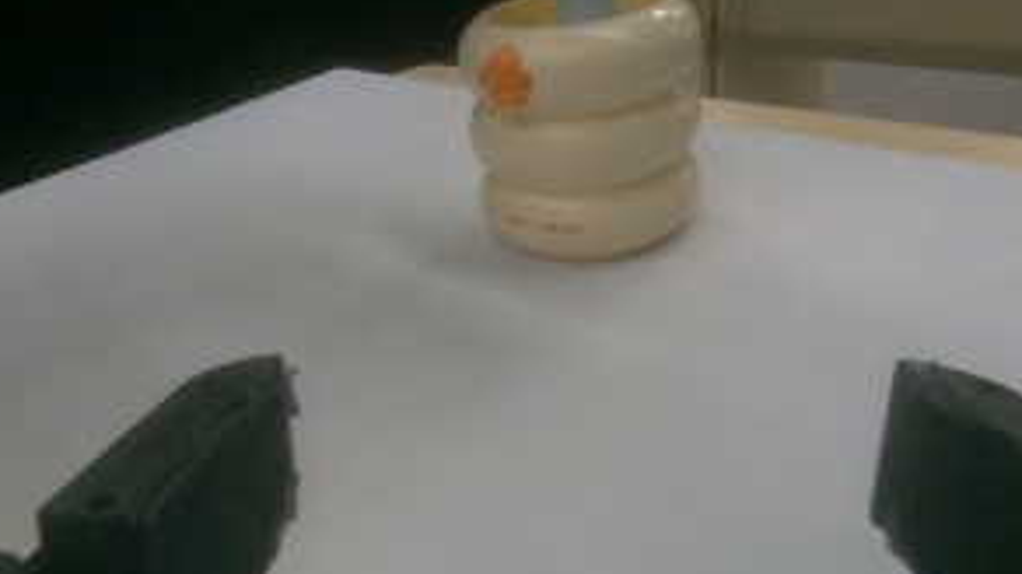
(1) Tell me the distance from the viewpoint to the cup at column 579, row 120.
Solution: Estimated at 30.3 centimetres.
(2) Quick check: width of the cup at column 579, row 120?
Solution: That'd be about 9.4 centimetres.
